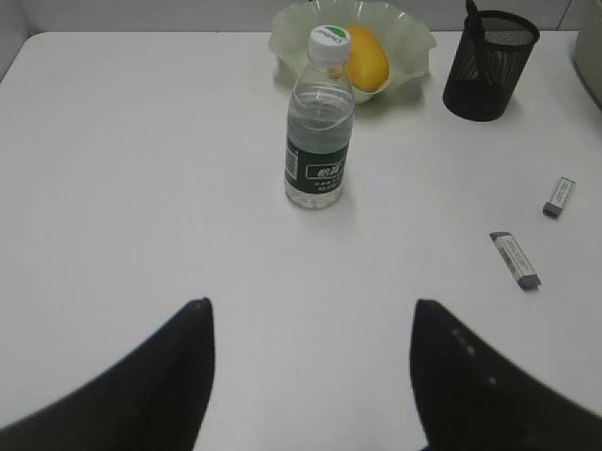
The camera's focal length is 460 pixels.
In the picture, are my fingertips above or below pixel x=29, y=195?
Below.
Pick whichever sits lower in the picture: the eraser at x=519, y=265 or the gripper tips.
The gripper tips.
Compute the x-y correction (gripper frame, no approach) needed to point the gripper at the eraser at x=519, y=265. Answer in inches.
Right 7.5 inches; down 4.8 inches.
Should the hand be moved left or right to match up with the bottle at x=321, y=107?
Right.
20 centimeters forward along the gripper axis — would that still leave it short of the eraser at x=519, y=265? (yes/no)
Yes.
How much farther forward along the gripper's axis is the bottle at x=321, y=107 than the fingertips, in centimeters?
Roughly 28.3 centimeters.
